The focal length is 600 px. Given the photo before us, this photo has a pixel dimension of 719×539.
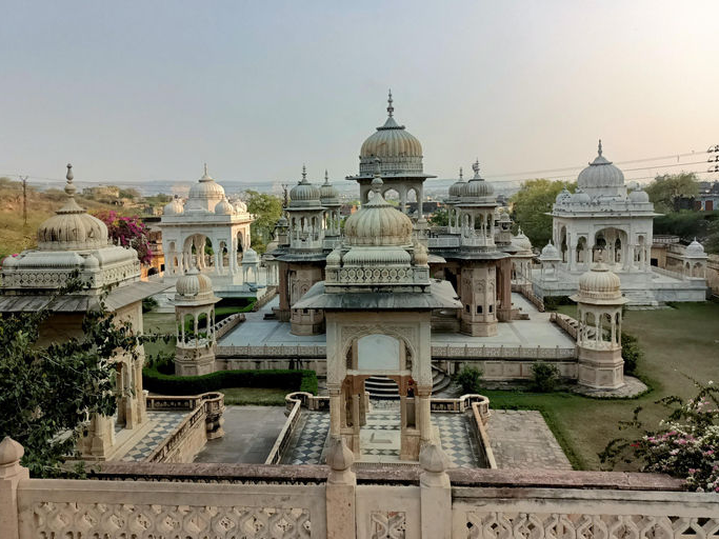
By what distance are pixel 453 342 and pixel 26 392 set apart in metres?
17.4

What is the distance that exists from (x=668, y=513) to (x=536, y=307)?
25.2m

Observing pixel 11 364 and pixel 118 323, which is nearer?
pixel 11 364

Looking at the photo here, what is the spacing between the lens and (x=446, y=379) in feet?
65.0

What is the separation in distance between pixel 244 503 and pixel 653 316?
29.1 m

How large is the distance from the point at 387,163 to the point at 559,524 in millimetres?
20356

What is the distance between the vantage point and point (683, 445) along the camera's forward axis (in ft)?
19.6

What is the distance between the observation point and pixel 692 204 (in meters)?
60.0

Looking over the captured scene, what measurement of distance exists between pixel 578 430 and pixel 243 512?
12.6 metres

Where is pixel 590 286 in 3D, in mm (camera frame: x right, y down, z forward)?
(7628, 575, 20000)

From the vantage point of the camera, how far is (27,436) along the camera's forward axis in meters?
6.50

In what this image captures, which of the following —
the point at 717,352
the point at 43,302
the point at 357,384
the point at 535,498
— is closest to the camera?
the point at 535,498

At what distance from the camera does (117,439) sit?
1222 cm

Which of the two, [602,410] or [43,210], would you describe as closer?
[602,410]

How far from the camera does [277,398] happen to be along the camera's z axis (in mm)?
18328

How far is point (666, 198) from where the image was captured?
60.0m

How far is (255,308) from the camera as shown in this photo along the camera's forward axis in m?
29.9

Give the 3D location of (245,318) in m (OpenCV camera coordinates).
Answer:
(-5.31, 2.28, 27.71)

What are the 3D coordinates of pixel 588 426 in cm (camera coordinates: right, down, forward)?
(607, 417, 1598)

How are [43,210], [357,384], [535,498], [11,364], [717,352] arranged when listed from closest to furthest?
[535,498], [11,364], [357,384], [717,352], [43,210]

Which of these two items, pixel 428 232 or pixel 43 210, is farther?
pixel 43 210

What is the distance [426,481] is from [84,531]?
302cm

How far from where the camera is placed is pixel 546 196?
56033 millimetres
